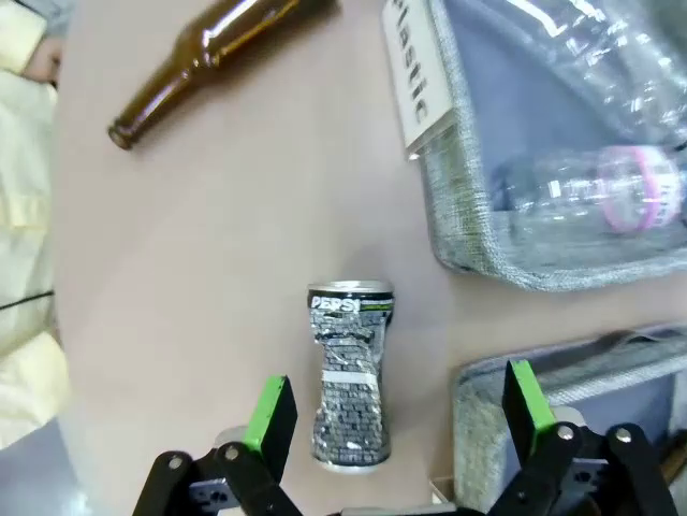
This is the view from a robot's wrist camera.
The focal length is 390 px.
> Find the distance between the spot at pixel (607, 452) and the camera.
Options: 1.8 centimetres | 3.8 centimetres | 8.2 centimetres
8.2 centimetres
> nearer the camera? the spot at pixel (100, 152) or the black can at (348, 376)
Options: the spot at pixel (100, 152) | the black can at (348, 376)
the black can at (348, 376)
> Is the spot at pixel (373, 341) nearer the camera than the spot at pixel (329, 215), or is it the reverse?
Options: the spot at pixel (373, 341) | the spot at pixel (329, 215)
the spot at pixel (373, 341)
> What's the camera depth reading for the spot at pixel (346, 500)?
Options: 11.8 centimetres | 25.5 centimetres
25.5 centimetres
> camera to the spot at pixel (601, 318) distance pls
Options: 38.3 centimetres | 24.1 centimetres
24.1 centimetres
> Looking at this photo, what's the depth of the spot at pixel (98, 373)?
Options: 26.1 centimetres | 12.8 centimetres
26.1 centimetres
